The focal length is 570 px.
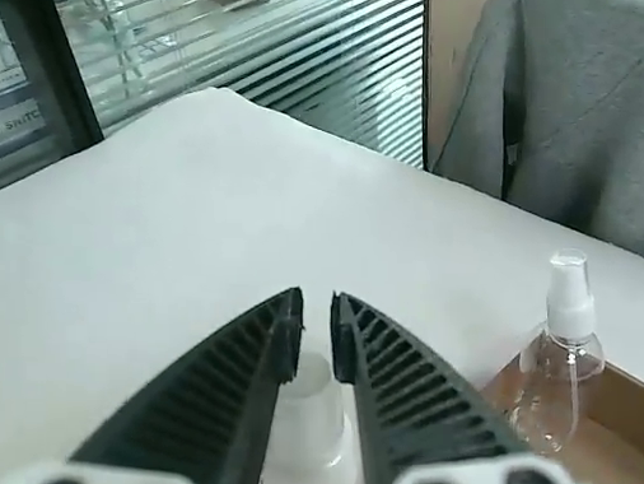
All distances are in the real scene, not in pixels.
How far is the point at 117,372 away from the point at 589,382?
1.078 ft

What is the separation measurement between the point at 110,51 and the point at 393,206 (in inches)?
16.29

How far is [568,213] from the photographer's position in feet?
1.869

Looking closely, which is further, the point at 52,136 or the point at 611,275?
the point at 52,136

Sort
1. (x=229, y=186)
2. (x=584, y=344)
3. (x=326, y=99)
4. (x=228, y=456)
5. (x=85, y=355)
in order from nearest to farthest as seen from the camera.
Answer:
(x=228, y=456) → (x=584, y=344) → (x=85, y=355) → (x=229, y=186) → (x=326, y=99)

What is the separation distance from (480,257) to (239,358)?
429 millimetres

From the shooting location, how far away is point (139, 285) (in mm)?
515

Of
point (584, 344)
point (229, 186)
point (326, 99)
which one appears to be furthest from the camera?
point (326, 99)

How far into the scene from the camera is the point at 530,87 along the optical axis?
1.785 feet

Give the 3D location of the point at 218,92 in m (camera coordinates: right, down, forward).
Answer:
(-0.145, -0.209, 0.801)

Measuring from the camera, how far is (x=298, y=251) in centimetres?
53.3

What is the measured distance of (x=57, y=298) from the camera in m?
0.511

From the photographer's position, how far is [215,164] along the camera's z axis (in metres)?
0.659

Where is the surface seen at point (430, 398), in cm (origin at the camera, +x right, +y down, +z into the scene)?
(1.8, 2.6, 9.8)

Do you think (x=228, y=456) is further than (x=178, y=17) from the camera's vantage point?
No

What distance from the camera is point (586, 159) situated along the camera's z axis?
0.521 m

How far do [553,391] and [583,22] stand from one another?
1.017ft

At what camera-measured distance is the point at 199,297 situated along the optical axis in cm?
49.8

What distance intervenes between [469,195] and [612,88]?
0.166 m

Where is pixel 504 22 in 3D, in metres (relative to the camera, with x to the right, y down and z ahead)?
(0.172, -0.207, 0.529)

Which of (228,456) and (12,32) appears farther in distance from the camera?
(12,32)

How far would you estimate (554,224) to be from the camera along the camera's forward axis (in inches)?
21.04

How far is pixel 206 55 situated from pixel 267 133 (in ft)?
0.651
